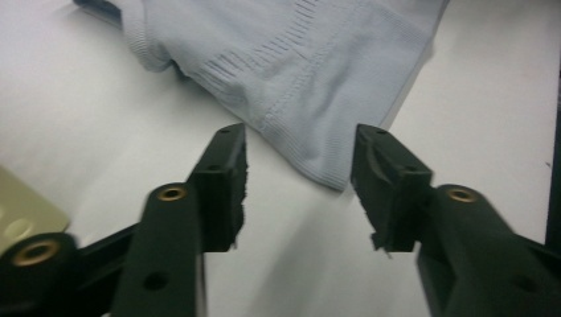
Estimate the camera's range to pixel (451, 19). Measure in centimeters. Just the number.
23.6

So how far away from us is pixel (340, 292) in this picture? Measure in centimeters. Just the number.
12.0

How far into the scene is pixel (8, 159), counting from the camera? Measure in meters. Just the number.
0.172

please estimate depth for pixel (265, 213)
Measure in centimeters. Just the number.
14.3

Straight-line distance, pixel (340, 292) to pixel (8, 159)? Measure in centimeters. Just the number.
20.5

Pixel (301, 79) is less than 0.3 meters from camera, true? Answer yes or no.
yes

